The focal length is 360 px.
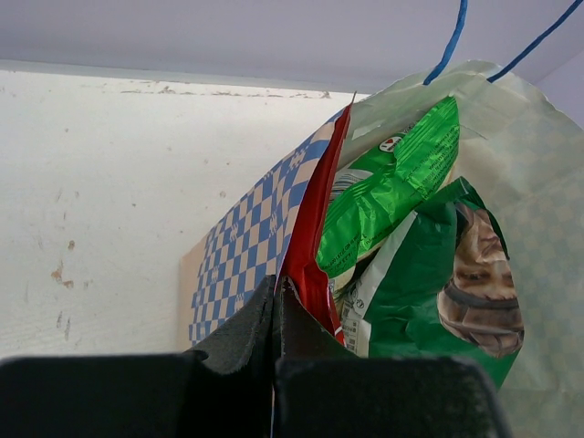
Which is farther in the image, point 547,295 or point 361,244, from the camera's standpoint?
point 547,295

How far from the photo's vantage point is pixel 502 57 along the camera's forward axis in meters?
0.608

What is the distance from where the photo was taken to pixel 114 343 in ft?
1.073

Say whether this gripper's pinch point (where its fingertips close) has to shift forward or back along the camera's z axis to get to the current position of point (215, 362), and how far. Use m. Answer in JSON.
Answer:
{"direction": "back", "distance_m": 0.080}

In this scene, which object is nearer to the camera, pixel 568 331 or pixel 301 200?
pixel 301 200

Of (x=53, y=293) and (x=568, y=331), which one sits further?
(x=53, y=293)

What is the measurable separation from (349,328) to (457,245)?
0.090 meters

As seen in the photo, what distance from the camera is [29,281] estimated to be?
0.318 metres

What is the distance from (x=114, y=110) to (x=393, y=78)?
43.6cm

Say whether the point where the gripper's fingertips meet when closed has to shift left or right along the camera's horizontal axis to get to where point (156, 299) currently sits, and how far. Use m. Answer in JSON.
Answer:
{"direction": "left", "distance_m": 0.133}

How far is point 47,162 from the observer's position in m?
0.357

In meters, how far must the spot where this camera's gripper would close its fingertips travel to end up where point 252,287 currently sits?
0.029

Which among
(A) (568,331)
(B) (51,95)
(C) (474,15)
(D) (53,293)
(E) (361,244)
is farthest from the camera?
(C) (474,15)

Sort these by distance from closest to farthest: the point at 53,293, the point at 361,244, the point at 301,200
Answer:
the point at 301,200 → the point at 361,244 → the point at 53,293

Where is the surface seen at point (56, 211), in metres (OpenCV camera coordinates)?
(-0.238, -0.011, 0.346)

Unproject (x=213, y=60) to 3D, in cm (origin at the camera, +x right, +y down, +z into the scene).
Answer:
(-11.2, -21.2, 46.6)

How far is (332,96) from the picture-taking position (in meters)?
0.542

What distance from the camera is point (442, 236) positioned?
221 mm

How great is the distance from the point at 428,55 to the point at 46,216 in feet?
1.847

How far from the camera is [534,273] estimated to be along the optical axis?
281mm

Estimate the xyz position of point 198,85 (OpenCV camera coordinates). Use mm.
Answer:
(-128, -176, 457)

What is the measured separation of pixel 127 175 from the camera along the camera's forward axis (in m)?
0.384

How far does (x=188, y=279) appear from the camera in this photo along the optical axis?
1.183 ft

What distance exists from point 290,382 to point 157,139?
0.427 metres

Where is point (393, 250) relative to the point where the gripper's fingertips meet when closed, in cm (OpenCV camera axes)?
(6.7, -0.7, 7.0)

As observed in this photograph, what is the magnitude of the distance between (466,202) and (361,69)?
39.2 centimetres

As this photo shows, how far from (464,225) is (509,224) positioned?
0.097 m
